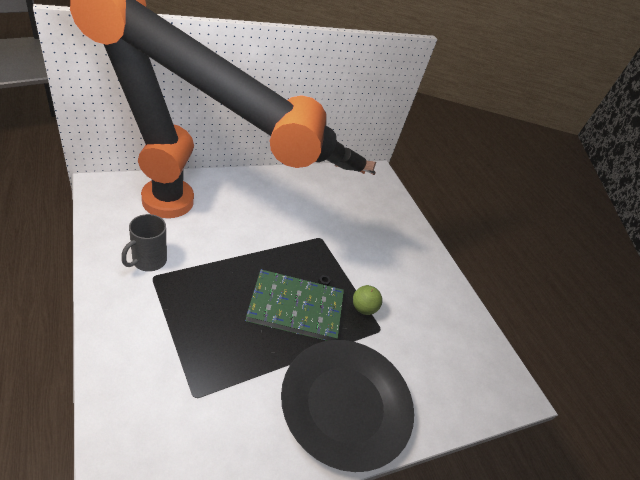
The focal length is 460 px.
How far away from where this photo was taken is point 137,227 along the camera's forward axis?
1030 millimetres

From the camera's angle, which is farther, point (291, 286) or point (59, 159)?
point (59, 159)

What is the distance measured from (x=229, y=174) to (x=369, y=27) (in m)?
2.82

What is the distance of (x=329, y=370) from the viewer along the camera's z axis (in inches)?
38.15

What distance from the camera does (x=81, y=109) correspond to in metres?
1.10

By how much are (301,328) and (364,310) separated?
6.05 inches

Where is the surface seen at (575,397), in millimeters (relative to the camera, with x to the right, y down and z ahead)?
(1165, 718, 2120)

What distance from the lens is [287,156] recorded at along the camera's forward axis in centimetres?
88.8

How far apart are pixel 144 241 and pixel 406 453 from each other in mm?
676

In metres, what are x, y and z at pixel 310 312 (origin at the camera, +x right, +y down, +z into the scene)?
(-0.021, 0.162, 1.039)

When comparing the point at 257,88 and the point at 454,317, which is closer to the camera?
the point at 257,88

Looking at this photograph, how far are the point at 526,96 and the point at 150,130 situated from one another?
366.3 cm

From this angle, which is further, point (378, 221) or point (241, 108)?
point (378, 221)

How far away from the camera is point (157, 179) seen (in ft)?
3.59

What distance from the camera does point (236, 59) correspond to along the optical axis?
1.13m

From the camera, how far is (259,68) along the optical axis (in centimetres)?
117.0

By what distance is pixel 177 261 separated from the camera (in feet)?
3.56
